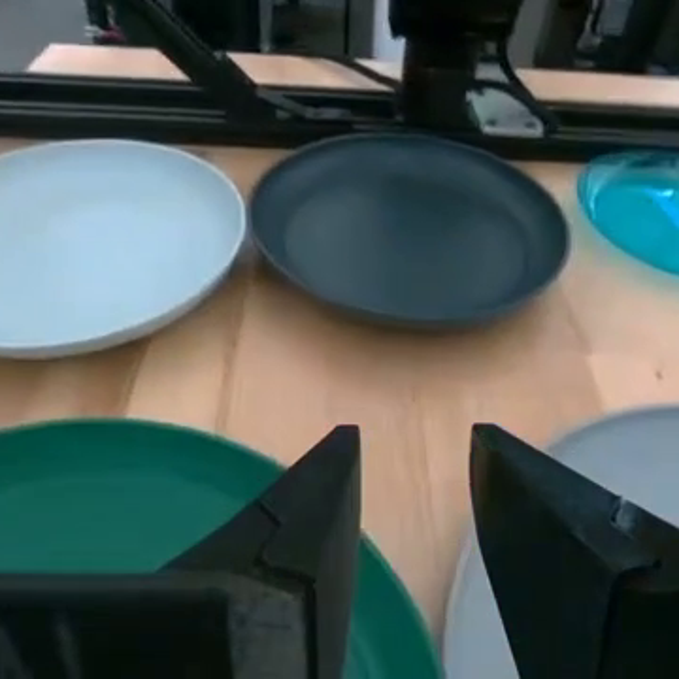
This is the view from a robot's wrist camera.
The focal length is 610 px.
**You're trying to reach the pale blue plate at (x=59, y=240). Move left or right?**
left

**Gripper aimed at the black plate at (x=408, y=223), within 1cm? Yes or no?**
no

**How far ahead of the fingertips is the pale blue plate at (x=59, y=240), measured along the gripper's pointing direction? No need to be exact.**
27cm

